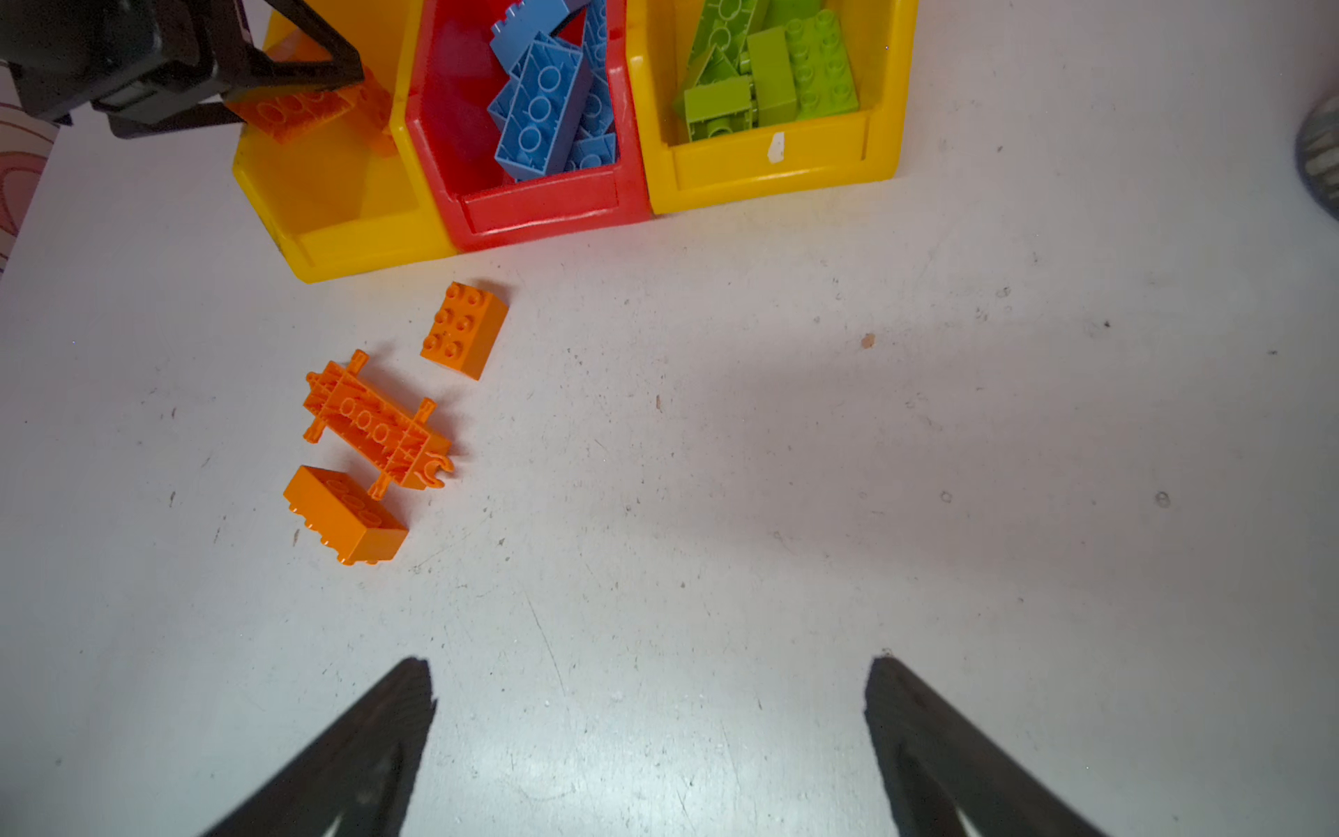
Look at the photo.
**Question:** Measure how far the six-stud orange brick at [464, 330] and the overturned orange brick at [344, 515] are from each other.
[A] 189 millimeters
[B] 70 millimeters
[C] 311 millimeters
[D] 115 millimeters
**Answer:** [D]

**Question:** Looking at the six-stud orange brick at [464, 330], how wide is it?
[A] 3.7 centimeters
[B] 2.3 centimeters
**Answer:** [A]

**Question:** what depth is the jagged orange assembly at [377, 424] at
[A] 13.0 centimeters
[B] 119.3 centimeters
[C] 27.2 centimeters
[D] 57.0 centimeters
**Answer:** [C]

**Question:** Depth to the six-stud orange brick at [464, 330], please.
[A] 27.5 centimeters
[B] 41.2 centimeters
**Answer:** [A]

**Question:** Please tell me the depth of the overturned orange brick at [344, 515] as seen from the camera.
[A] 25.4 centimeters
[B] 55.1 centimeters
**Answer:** [A]

